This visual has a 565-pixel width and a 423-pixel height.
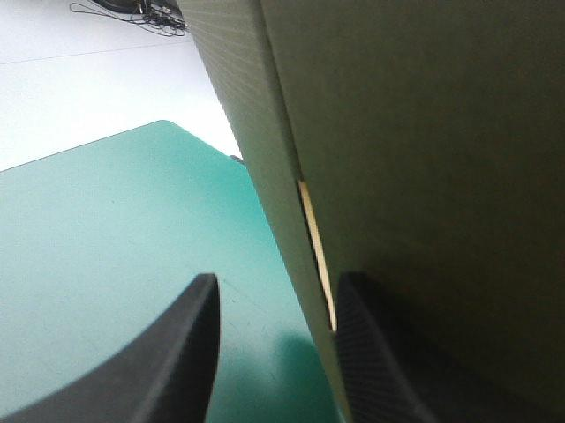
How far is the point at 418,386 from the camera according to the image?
0.067m

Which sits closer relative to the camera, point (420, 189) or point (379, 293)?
point (420, 189)

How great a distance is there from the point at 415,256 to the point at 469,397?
33mm

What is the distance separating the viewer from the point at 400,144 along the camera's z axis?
8.1 cm

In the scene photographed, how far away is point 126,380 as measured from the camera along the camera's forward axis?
0.069 metres

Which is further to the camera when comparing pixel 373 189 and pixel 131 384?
pixel 373 189

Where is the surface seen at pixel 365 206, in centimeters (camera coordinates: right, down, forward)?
(2.1, 0.4, 10.4)

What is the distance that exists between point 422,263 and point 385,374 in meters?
0.026

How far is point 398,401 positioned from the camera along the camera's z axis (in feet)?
0.225

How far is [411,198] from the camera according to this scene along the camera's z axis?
0.086 metres

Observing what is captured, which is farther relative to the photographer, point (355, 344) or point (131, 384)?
point (355, 344)

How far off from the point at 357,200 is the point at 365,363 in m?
0.037

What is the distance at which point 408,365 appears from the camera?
0.243ft

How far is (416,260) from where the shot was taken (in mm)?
94

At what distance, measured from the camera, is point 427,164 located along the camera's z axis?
7.7 cm

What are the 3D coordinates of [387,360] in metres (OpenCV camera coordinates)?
(0.019, 0.030, 0.076)

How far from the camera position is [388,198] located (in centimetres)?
9.3

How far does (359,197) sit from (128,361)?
0.197 feet

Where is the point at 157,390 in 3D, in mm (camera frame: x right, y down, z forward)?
(-18, 30, 66)

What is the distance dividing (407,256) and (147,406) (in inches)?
2.37
